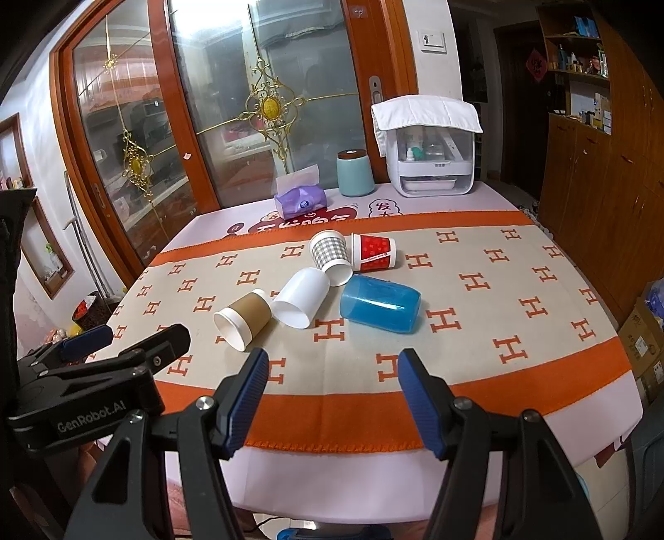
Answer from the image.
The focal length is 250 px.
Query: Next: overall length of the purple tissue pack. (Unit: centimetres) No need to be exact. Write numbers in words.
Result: fourteen centimetres
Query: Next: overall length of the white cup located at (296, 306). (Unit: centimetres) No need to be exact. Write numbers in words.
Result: ten centimetres
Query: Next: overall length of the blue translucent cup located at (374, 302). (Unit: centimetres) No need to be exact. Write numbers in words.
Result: eleven centimetres
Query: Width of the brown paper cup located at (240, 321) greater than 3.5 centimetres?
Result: yep
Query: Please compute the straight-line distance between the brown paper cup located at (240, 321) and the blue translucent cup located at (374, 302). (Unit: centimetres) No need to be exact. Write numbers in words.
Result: nineteen centimetres
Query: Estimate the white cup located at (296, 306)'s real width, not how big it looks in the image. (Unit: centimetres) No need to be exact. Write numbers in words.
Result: six centimetres
